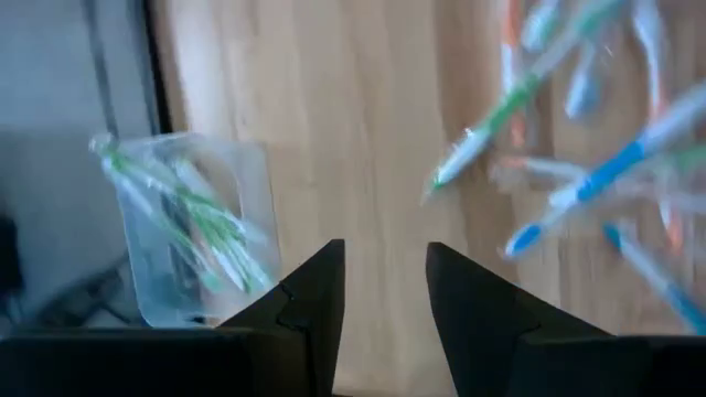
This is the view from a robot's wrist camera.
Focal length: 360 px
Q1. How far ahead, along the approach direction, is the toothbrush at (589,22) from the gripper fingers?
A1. 19.3 centimeters

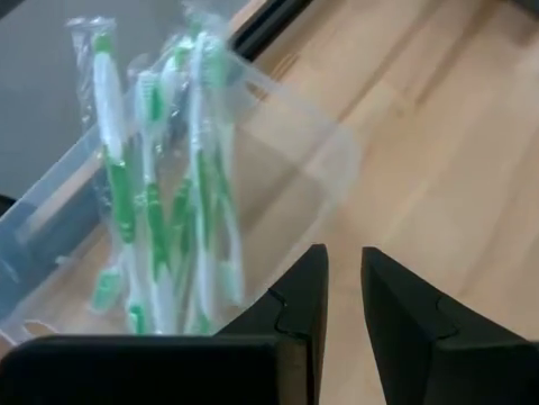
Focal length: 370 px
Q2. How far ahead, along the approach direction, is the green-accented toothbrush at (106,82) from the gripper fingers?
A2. 11.5 centimeters

